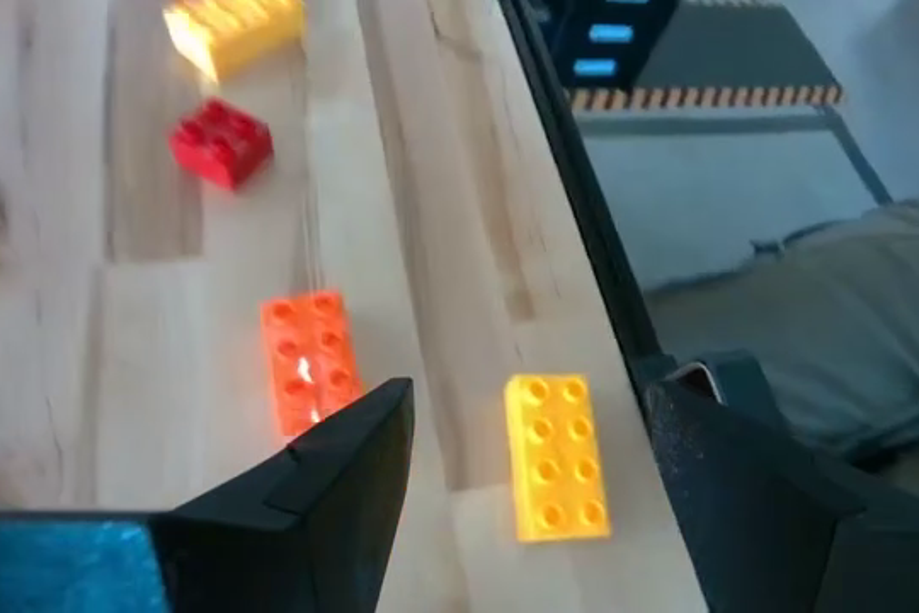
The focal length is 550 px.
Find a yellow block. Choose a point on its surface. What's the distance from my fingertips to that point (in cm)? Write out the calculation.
Where the fingertips would meet: pixel (543, 408), depth ≈ 11.0 cm
Yellow block: pixel (555, 452), depth ≈ 21.7 cm
Ahead = object depth - fingertip depth = 21.7 - 11.0 = 10.7 cm
Right of the fingertips ≈ 1.5 cm
Down from the fingertips ≈ 3.6 cm
Straight-line distance = √(ahead² + right² + down²) = √(10.7² + 1.5² + 3.6²) = 11.4 cm
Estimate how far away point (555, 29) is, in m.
0.522
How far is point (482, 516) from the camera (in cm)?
22.0
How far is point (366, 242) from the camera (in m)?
0.264
